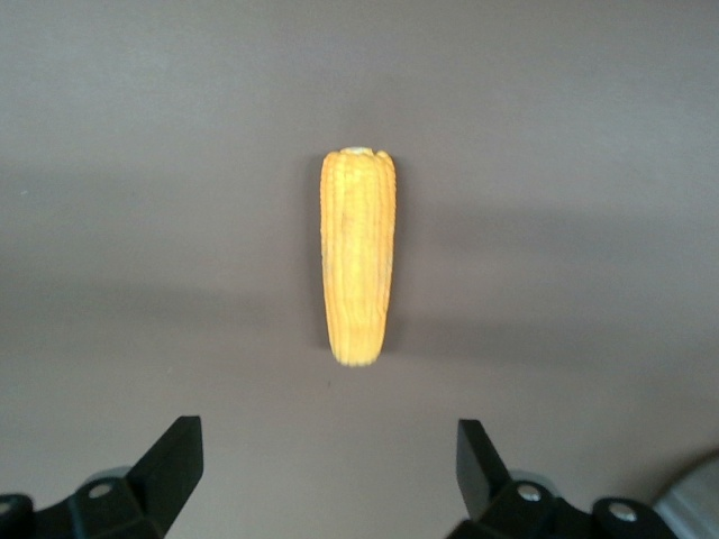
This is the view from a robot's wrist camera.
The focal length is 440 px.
Input: More than 0.37 metres between the camera and point 451,25?
Output: Nope.
Input: What's the camera's distance to point 671,217 (metres)?
Output: 0.325
Input: I need the actual distance from point 671,217 to point 185,219, not the on-screen one. Use metres.
Output: 0.366
Input: Relative to the camera, is point 402,213 nearer than point 48,469?
Output: Yep.
Input: If I'm looking through this camera, how far away is point 249,295 (metres)?
Output: 0.344
Input: Estimate depth: point 185,219. Use metres.
Output: 0.327
